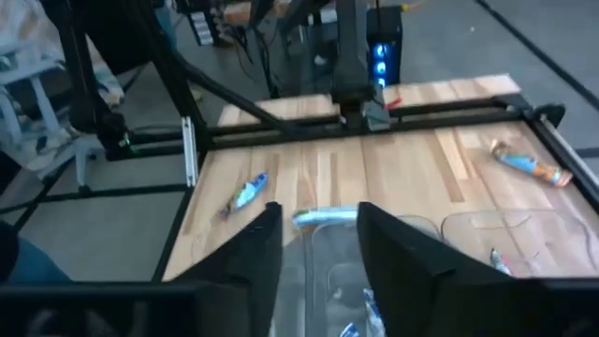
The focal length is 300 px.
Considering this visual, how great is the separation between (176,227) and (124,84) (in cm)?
320.0

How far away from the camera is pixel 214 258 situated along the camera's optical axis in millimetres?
66

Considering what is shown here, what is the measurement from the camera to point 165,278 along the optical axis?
53.3 centimetres

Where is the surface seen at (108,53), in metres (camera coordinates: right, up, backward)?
(-1.917, 1.145, -3.070)

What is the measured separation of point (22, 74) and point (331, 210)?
80.95 inches

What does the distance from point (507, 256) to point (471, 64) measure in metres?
2.389

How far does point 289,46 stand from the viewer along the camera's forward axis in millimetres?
2791

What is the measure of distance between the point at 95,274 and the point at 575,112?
2.887 m

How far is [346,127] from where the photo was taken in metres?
0.700

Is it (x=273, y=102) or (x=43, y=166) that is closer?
(x=273, y=102)

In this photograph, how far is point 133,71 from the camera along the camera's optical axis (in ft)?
11.078

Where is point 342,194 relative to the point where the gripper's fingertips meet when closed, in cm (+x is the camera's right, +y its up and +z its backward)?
(7.7, -3.5, -48.9)

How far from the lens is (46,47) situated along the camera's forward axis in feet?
7.667

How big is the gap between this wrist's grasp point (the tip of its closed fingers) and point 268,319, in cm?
4.1

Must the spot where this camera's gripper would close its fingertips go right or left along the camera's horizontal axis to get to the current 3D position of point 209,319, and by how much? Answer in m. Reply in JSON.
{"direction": "left", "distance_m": 0.021}

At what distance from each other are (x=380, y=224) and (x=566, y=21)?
3.627 meters

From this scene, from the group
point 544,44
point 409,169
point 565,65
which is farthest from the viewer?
point 544,44

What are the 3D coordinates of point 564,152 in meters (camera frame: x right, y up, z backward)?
(0.500, 0.027, -0.565)

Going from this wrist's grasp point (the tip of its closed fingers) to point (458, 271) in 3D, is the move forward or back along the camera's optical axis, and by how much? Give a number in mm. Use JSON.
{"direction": "back", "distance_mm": 48}

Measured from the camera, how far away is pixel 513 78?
2166 millimetres

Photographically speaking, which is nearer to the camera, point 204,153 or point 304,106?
point 204,153

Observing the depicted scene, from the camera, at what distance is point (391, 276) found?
0.258ft

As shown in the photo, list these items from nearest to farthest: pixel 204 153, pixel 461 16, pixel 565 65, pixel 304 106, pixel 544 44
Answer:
pixel 204 153, pixel 304 106, pixel 565 65, pixel 544 44, pixel 461 16

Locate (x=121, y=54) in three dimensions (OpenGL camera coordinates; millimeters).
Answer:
(-1815, 1156, -3126)

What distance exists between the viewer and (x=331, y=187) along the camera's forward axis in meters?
0.615

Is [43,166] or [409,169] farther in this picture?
[43,166]

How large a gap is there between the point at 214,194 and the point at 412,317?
0.621 m
